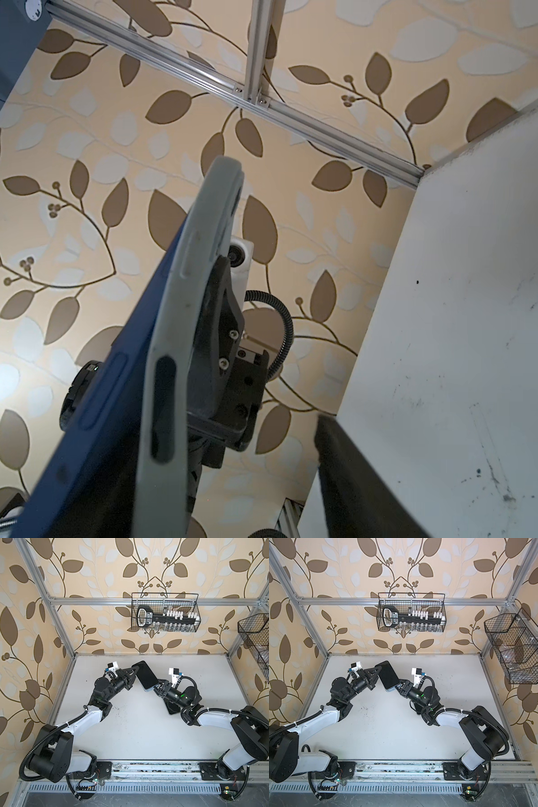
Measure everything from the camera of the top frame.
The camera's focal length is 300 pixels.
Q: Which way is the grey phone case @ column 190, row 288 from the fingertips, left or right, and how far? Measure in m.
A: 0.012 m to the left
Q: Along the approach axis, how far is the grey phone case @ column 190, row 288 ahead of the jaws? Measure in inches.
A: 0.4 in
